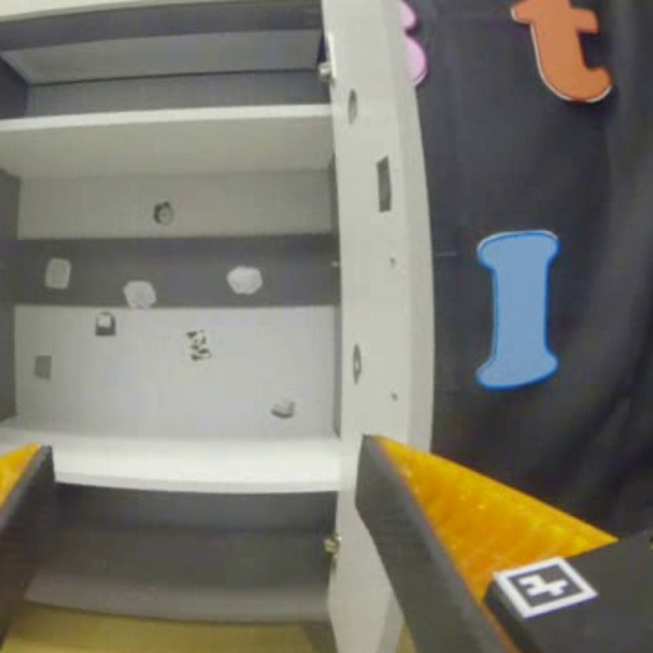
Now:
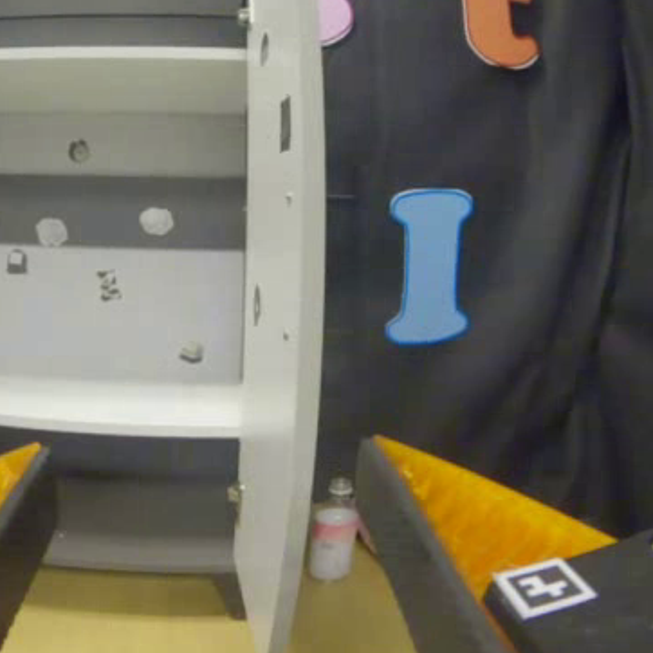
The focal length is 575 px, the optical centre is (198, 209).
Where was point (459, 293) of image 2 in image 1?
[548, 334]
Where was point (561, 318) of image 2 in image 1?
[650, 353]
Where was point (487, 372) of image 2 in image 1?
[579, 411]
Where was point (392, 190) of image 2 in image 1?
[479, 235]
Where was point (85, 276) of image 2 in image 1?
[174, 337]
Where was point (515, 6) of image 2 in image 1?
[584, 36]
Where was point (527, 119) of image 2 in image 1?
[606, 153]
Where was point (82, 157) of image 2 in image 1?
[167, 219]
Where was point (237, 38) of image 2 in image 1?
[319, 93]
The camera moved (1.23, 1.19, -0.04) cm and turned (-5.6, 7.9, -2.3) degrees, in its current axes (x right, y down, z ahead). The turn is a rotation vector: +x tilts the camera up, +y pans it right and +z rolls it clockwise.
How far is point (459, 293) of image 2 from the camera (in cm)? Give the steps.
In image 1: (548, 334)
Lens distortion: too large to triangulate
Depth by eye ≈ 94.6 cm
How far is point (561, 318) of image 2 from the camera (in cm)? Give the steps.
In image 1: (650, 353)
Lens distortion: too large to triangulate
Depth by eye ≈ 94.2 cm
